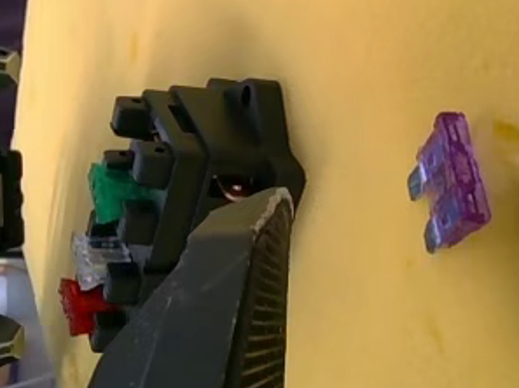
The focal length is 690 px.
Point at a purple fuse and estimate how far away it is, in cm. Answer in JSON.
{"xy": [446, 173], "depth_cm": 10.7}
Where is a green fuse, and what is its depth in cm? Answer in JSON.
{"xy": [112, 184], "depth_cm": 16.5}
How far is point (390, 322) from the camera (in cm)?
12.6
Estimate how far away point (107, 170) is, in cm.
16.6
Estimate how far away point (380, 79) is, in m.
0.132
